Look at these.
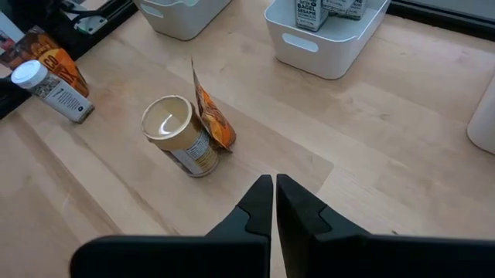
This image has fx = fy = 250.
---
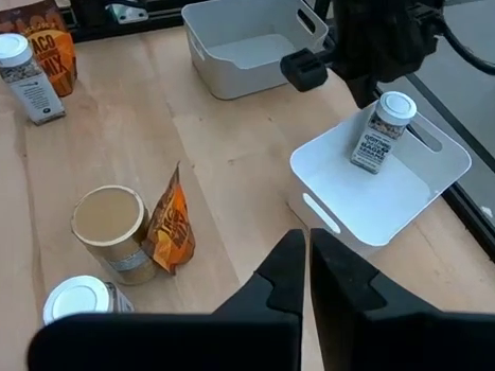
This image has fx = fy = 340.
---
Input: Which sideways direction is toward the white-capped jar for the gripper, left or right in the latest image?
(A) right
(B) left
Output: A
